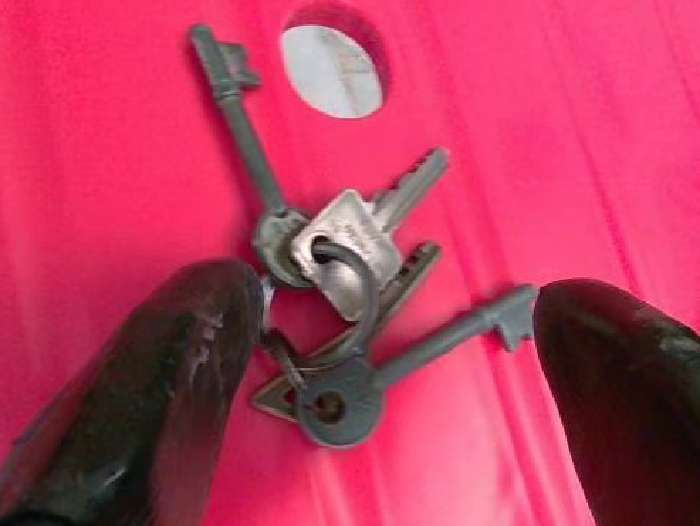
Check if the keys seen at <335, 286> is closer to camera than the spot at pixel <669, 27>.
yes

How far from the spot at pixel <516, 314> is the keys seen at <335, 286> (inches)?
approx. 2 inches

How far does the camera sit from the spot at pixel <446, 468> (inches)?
approx. 5 inches

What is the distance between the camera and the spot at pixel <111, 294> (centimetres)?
approx. 11 centimetres

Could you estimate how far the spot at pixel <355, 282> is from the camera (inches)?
approx. 5 inches

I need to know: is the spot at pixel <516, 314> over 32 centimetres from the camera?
no

